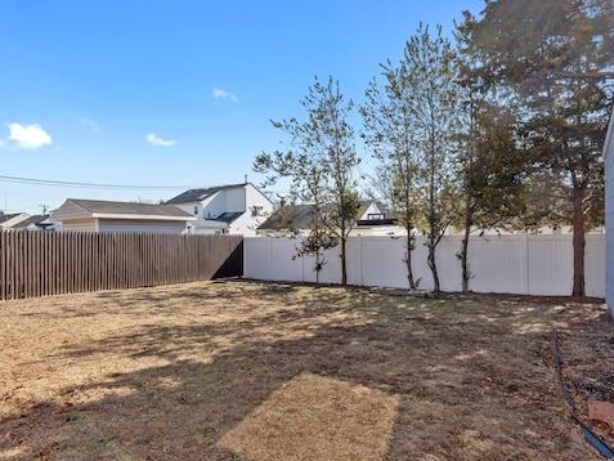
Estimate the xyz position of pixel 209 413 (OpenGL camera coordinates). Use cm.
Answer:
(-72, -135, -287)

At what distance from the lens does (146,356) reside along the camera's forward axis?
4432mm

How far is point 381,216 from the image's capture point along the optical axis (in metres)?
26.6

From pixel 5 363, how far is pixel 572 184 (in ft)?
33.9

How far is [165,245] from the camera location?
40.4ft

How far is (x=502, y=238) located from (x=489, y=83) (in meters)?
3.55

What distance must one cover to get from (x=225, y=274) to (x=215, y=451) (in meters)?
11.9

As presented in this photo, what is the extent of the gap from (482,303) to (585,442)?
6.01 meters

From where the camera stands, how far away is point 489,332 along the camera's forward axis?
557cm

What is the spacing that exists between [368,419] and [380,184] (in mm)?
8630

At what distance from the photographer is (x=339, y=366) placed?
159 inches

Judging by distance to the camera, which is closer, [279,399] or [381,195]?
[279,399]

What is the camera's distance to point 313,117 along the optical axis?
1118 cm

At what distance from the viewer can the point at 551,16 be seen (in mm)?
8010

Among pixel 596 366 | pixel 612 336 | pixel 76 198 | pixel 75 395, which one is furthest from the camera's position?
pixel 76 198

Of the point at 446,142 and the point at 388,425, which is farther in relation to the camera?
the point at 446,142

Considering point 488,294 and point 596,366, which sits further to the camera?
point 488,294

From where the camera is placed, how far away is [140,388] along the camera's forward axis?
341 cm

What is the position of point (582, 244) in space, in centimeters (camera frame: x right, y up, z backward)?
(579, -29, -846)

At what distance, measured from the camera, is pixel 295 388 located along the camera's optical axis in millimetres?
3401

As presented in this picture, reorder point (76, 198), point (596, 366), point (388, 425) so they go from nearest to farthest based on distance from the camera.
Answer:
point (388, 425), point (596, 366), point (76, 198)

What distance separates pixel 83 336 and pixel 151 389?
2610 mm

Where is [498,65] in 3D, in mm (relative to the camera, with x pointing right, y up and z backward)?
(4163, 3598, -8740)
